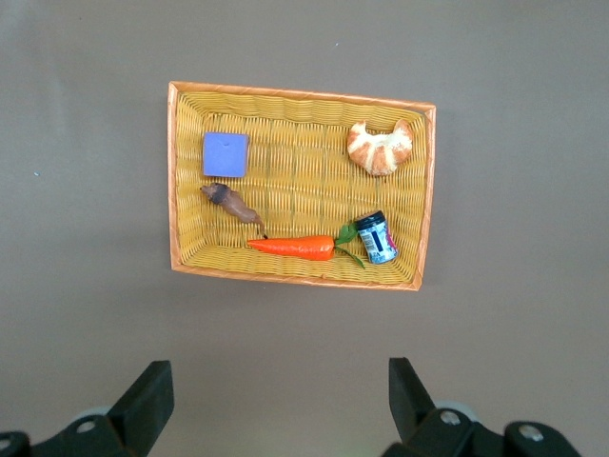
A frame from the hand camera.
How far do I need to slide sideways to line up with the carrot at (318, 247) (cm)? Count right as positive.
3.4

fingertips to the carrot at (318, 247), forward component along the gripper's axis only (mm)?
432

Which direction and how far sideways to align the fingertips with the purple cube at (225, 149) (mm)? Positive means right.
-105

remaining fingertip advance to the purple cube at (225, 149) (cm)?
39.6

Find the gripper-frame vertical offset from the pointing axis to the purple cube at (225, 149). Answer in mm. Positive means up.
133

